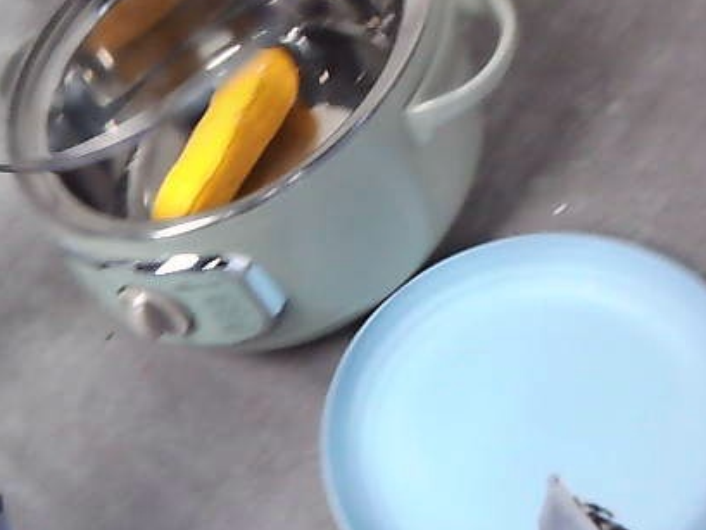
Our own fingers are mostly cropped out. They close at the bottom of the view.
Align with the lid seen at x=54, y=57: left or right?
left
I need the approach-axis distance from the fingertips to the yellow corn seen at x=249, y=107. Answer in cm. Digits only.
34.3
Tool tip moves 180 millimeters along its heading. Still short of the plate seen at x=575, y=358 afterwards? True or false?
true
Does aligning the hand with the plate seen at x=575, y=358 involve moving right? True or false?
true
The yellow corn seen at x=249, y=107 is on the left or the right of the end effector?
left
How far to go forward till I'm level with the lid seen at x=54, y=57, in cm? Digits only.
36.2
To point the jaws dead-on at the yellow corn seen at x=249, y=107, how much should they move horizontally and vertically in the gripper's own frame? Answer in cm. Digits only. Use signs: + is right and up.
-1.9, 4.9
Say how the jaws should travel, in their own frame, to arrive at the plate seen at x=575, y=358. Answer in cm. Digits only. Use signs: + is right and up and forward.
14.5, -6.4, 24.6
